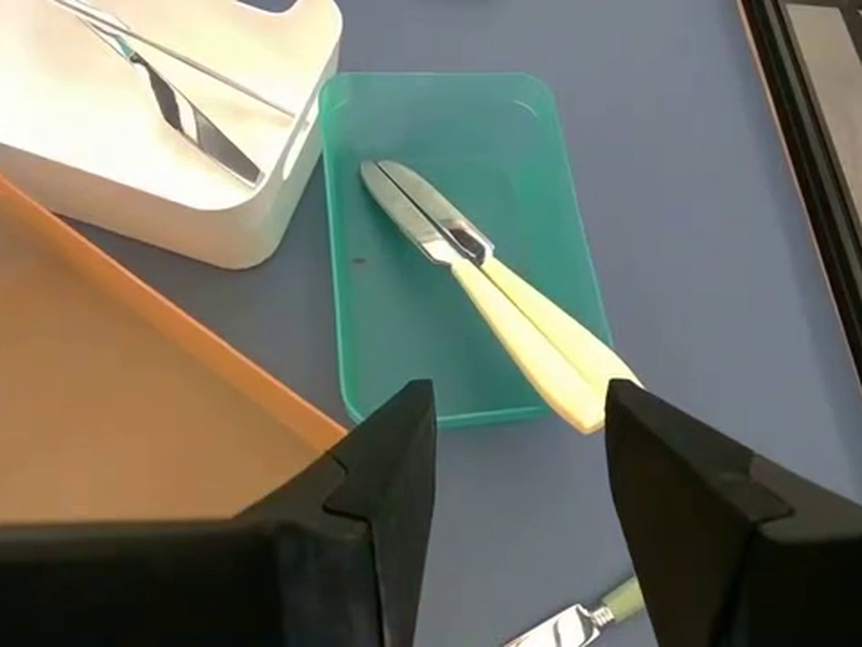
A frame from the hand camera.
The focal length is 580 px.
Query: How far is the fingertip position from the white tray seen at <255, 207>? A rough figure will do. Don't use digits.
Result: Eight inches.
